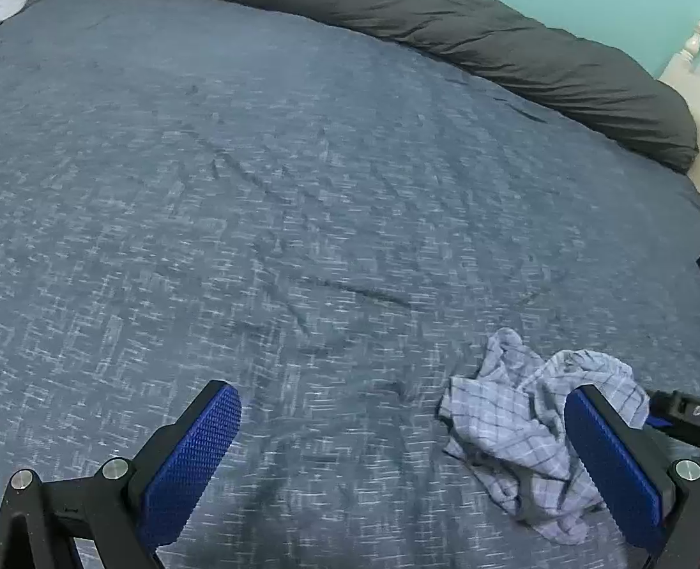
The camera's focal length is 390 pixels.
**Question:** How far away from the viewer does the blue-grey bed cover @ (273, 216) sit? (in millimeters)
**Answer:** 333 millimetres

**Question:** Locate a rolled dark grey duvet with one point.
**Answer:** (401, 5)

